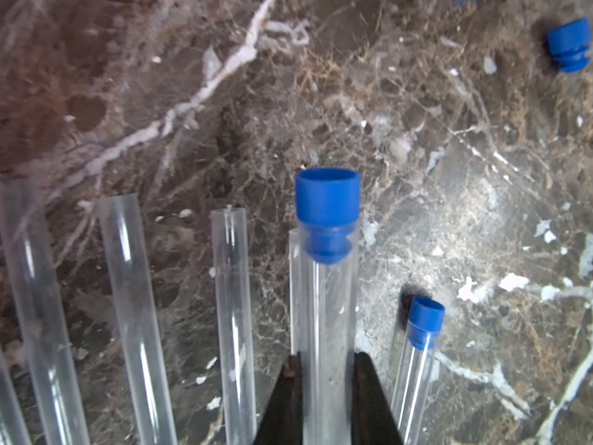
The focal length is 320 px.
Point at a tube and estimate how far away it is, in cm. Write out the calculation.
Position in the image: (19, 202)
Endpoints: (21, 335), (66, 326)
Size in pixels = √((66 − 21)² + (335 − 326)²) = 46 px
Actual size ≈ 2.0 cm
Distance = focal length × actual size / size in pixels = 320 × 2.0 / 46 = 13.9 cm
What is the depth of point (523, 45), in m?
0.155
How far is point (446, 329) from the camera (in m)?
0.160
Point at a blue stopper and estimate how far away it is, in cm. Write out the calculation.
Position in the image: (426, 312)
Endpoints: (419, 349), (429, 298)
Size in pixels = √((429 − 419)² + (349 − 298)²) = 52 px
Actual size ≈ 2.5 cm
Distance = focal length × actual size / size in pixels = 320 × 2.5 / 52 = 15.4 cm
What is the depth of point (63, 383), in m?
0.148
